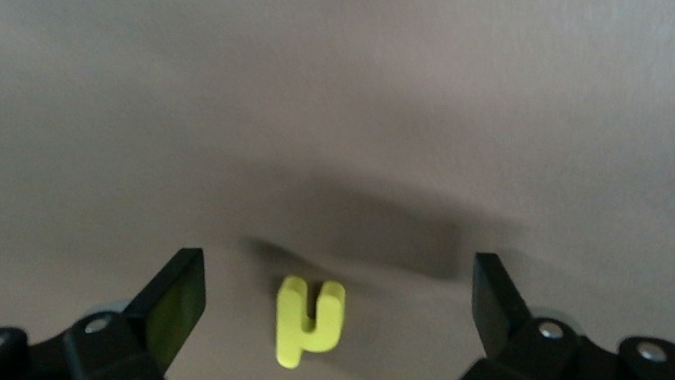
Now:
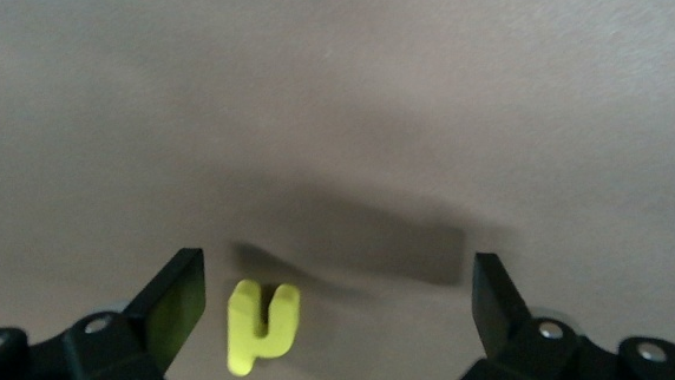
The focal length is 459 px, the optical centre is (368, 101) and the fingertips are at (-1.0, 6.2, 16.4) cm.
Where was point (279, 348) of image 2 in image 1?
[326, 343]
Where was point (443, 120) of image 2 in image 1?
[486, 121]
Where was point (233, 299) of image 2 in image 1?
[281, 294]
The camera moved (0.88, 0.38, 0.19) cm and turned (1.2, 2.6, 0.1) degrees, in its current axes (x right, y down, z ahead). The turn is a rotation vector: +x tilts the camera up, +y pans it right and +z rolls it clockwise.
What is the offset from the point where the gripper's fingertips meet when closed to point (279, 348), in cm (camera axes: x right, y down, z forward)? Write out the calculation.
In image 1: (326, 343)
Lens distortion: small
With the camera's turn undone = (326, 343) rotated by (-1.2, -2.6, -0.1) degrees = (305, 357)
Disparity in x = 305 - 279 = 26 px
Pixels from centre = 305 - 368 = -63 px
Depth = (focal length × move right - pixels from centre × move ahead) / disparity = (459 × 0.88 - (-63) × 0.19) / 26 = (403.92 - (-11.97)) / 26 = 415.89 / 26 = 16.0 cm
Right of the camera = (x - centre x) × depth / focal length = (279 - 368) × 16.0 / 459 = -3.1 cm
Down from the camera = (y - centre y) × depth / focal length = (348 - 101) × 16.0 / 459 = 8.6 cm
From the fingertips = (right, down, depth) - fingertips = (-3.1, 8.6, 16.0) - (-1.0, 6.2, 16.4) = (-2.1, 2.4, -0.4) cm
If I closed now, would that point be between the fingertips? no
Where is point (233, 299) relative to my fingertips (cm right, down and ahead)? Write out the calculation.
In image 1: (281, 294)
Lens distortion: small
With the camera's turn undone = (281, 294) rotated by (-1.2, -2.6, -0.1) degrees = (259, 308)
Disparity in x = 259 - 233 = 26 px
Pixels from centre = 259 - 368 = -109 px
Depth = (focal length × move right - pixels from centre × move ahead) / disparity = (459 × 0.88 - (-109) × 0.19) / 26 = (403.92 - (-20.71)) / 26 = 424.63 / 26 = 16.3 cm
Right of the camera = (x - centre x) × depth / focal length = (233 - 368) × 16.3 / 459 = -4.8 cm
Down from the camera = (y - centre y) × depth / focal length = (299 - 101) × 16.3 / 459 = 7.0 cm
From the fingertips = (right, down, depth) - fingertips = (-4.8, 7.0, 16.3) - (-1.0, 6.2, 16.4) = (-3.8, 0.8, -0.1) cm
If I closed now, would that point be between the fingertips? maybe
